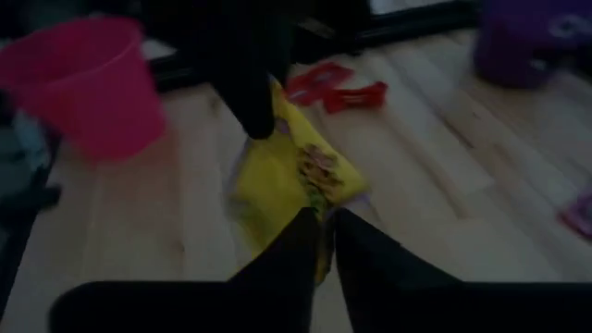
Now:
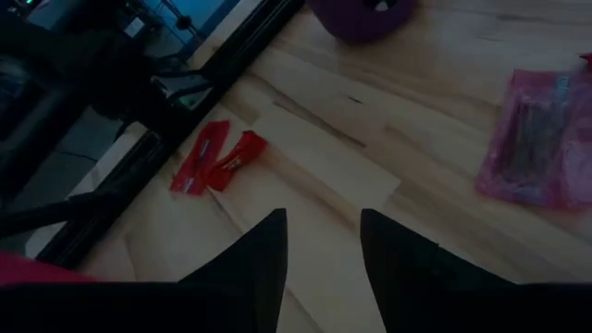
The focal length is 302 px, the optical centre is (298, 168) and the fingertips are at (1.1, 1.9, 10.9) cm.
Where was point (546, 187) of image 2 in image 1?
out of view
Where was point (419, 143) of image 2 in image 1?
[516, 165]
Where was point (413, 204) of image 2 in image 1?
[501, 202]
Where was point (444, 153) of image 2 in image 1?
[537, 182]
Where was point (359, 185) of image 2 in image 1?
[460, 169]
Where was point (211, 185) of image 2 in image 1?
[324, 104]
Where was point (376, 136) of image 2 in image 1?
[485, 146]
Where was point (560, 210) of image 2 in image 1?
out of view
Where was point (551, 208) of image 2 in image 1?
out of view
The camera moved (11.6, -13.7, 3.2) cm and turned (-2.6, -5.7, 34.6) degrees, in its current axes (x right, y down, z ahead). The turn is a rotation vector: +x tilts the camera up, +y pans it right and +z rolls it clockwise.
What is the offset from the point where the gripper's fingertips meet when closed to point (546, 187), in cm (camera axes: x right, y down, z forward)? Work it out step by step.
Match in image 1: out of view, so can't triangulate
Depth by eye ≈ 20.2 cm
Right of the camera ≈ 16.9 cm
Down from the camera ≈ 1.3 cm
Offset = (right, down, depth) - fingertips = (16.9, 1.3, 20.2) - (1.1, 1.9, 10.9) = (15.8, -0.6, 9.3) cm
Between the fingers? no
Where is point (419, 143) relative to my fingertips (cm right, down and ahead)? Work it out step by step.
Match in image 1: (516, 165)
Lens distortion: small
Without the rotation = (516, 165) rotated by (2.6, 5.7, -34.6) degrees = (517, 8)
Shift in y = 8 - 143 = -135 px
Pixels from centre = 8 - 168 = -160 px
Depth = (focal length × move down - pixels from centre × move ahead) / shift = (302 × (-13.7) - (-160) × 3.2) / (-135) = (-4137.4 - (-512)) / (-135) = -3625.4 / (-135) = 26.9 cm
Right of the camera = (x - centre x) × depth / focal length = (419 - 298) × 26.9 / 302 = 10.8 cm
Down from the camera = (y - centre y) × depth / focal length = (143 - 168) × 26.9 / 302 = -2.2 cm
Offset = (right, down, depth) - fingertips = (10.8, -2.2, 26.9) - (1.1, 1.9, 10.9) = (9.7, -4.1, 16.0) cm
Between the fingers? no
